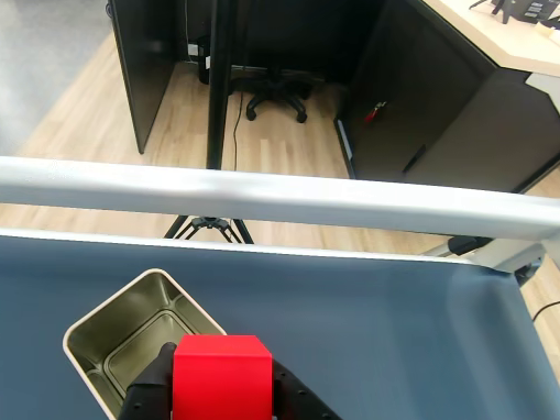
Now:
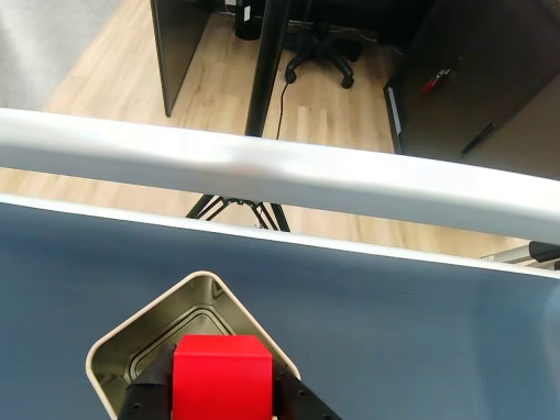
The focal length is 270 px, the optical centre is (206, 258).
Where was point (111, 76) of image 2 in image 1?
[85, 119]
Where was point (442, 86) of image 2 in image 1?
[380, 116]
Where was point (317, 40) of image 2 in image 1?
[271, 82]
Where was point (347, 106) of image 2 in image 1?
[303, 137]
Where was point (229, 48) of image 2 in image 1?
[194, 93]
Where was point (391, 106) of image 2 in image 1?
[341, 135]
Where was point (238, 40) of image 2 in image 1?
[202, 85]
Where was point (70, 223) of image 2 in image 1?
[51, 248]
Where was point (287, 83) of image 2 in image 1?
[249, 120]
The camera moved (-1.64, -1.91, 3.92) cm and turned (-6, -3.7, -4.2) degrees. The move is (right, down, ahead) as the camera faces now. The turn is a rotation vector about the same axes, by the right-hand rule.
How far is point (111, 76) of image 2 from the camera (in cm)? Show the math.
Same point in image 1: (85, 119)
Lens distortion: small
With the camera's turn undone = (85, 119) rotated by (6, 3.7, 4.2) degrees = (110, 77)
Disparity in x = 110 - 111 = -1 px, too small to triangulate
Depth by eye ≈ 131.9 cm
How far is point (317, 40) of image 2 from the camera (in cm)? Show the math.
Same point in image 1: (271, 82)
Lens distortion: small
With the camera's turn undone = (271, 82) rotated by (6, 3.7, 4.2) degrees = (311, 41)
Disparity in x = 311 - 317 = -6 px, too small to triangulate
Depth by eye ≈ 127.2 cm
